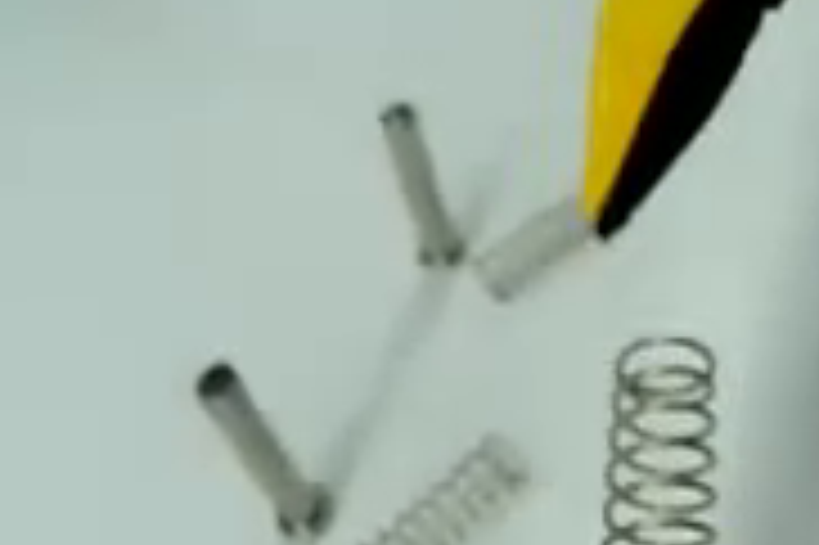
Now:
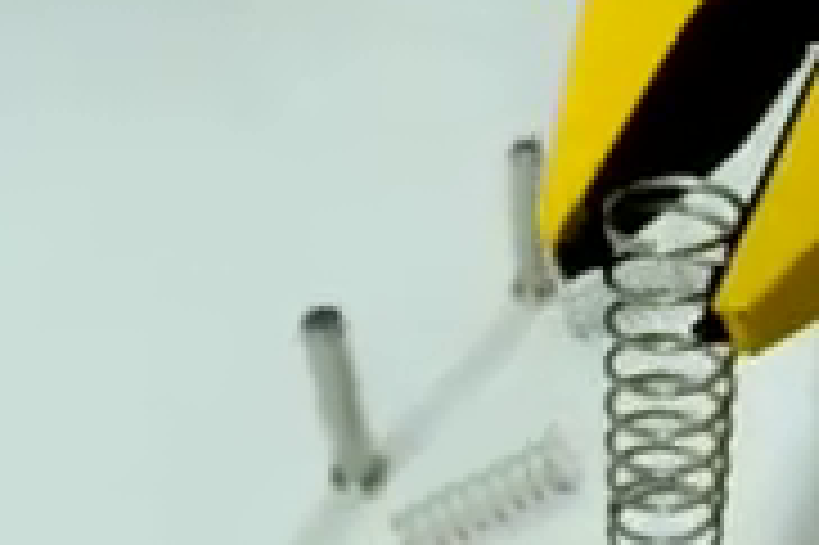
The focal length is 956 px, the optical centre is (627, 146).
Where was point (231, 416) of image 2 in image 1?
[166, 471]
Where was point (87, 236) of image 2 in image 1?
out of view
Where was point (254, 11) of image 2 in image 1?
out of view
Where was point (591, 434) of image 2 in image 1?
[533, 410]
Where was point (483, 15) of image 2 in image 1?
out of view
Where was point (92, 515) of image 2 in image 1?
out of view
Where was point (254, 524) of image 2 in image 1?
out of view
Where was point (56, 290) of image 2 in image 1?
out of view
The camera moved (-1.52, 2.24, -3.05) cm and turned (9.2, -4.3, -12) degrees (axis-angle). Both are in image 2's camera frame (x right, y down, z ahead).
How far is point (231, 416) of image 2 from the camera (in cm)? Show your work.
Same point in image 1: (166, 471)
Lens distortion: too large to triangulate
Estimated depth ≈ 27.0 cm
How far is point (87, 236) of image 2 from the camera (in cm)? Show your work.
Same point in image 1: out of view, so can't triangulate
Estimated depth ≈ 35.5 cm
